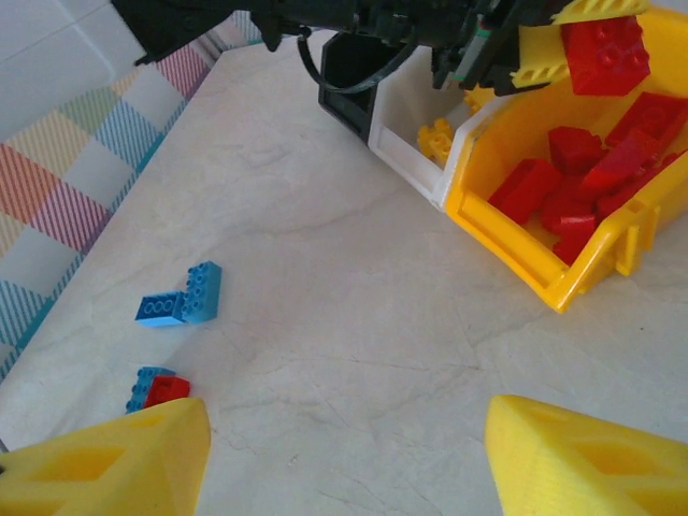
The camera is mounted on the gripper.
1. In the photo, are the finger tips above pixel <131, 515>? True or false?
True
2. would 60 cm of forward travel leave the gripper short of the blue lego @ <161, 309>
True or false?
False
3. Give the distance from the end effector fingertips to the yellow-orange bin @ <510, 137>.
About 10.8 in
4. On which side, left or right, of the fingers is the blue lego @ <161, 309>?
Left
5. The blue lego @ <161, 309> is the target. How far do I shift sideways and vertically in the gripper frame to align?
Left: 7.9 in, down: 7.2 in
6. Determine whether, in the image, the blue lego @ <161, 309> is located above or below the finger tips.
Above
